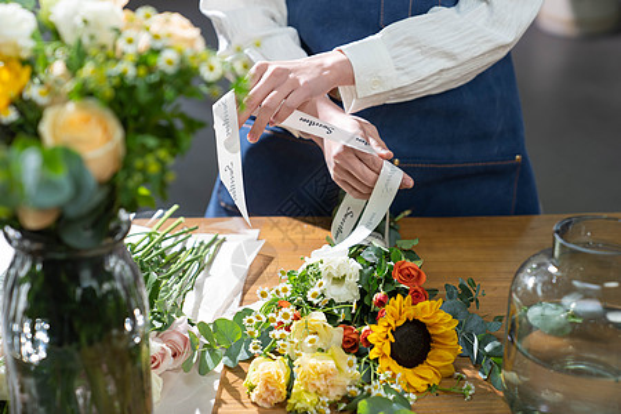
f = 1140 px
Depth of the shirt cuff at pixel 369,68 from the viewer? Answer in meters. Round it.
I'd say 1.40 meters.
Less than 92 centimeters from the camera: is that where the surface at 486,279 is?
Nope.
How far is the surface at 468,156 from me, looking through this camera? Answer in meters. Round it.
Roughly 1.53 meters from the viewpoint.
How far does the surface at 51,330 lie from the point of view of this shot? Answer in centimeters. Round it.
I'd say 95 centimeters.
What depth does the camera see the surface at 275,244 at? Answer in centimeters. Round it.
The depth is 138 centimeters.
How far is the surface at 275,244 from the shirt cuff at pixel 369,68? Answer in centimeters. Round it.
roughly 25 centimeters
